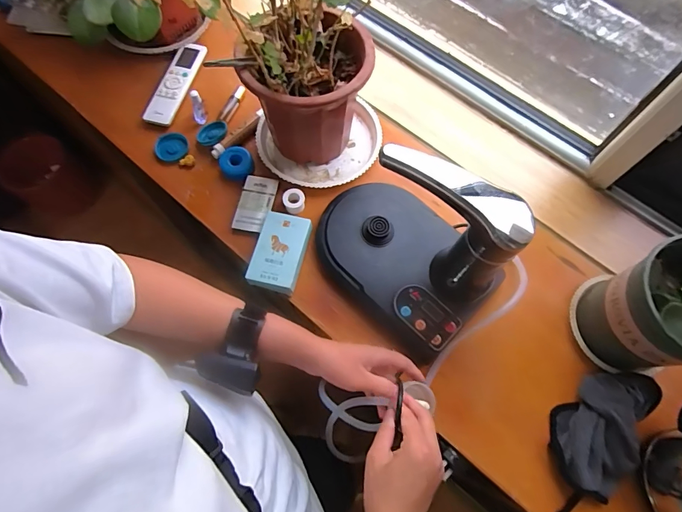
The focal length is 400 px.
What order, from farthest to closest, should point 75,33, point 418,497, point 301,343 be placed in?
point 75,33, point 301,343, point 418,497

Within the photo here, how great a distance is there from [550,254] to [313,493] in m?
0.504

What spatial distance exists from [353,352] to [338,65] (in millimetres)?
404

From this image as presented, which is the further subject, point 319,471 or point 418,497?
point 319,471

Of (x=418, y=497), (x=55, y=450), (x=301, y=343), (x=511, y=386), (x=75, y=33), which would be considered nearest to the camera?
(x=55, y=450)

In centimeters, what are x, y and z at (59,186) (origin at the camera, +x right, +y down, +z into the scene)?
(-103.2, -25.6, 148.5)

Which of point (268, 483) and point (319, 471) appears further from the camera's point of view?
point (319, 471)

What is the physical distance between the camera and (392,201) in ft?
2.051

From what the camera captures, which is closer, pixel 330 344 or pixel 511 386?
pixel 330 344

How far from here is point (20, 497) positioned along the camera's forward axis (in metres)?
0.199

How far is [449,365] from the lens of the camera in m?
0.569

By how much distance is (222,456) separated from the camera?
0.363 meters

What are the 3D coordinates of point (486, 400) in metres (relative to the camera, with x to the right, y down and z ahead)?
(0.206, 0.203, 0.556)

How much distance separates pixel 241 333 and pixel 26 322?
20.1cm

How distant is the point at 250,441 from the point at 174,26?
73.1 cm

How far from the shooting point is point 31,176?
1.442m

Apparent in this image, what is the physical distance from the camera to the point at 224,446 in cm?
37.6

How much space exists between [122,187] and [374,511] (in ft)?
5.078

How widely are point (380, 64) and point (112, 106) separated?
1.601 feet

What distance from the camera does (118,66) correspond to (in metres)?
0.747

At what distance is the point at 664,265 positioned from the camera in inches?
19.39

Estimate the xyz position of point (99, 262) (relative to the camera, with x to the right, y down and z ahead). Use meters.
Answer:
(-0.226, 0.006, 0.378)

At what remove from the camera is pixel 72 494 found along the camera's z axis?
0.220 metres
